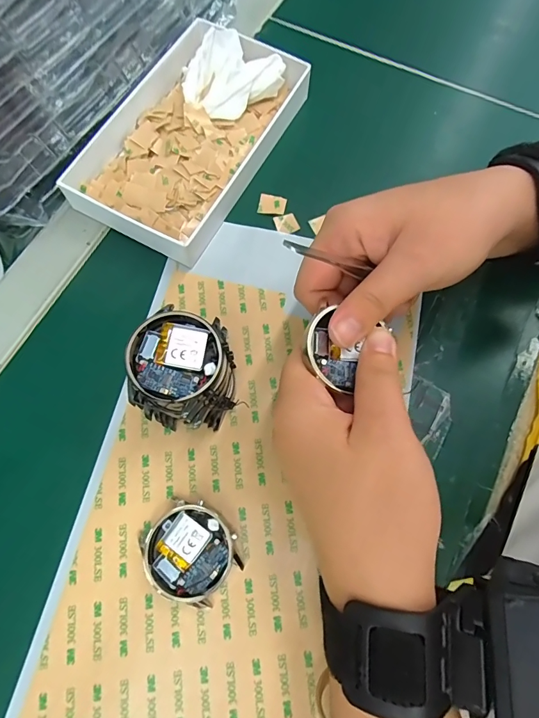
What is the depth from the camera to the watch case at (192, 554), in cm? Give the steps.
Edge pixels: (222, 517), (157, 592)
True span across the view: about 5.2 cm
Apparent span = sqrt((222 - 157)^2 + (592 - 517)^2) = 99 px
Focal length: about 410 px
Depth = focal length * true span / apparent span = 410 * 5.2 / 99 = 21.5 cm
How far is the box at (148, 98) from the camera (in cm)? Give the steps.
Edge pixels: (253, 38), (121, 233)
True span across the view: about 16.8 cm
Apparent span = sqrt((253 - 121)^2 + (233 - 38)^2) = 235 px
Depth = focal length * true span / apparent span = 410 * 16.8 / 235 = 29.3 cm
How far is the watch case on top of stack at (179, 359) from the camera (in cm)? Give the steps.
Edge pixels: (125, 359), (223, 360)
True span across the view: about 4.7 cm
Apparent span = sqrt((223 - 125)^2 + (360 - 359)^2) = 98 px
Depth = focal length * true span / apparent span = 410 * 4.7 / 98 = 19.7 cm
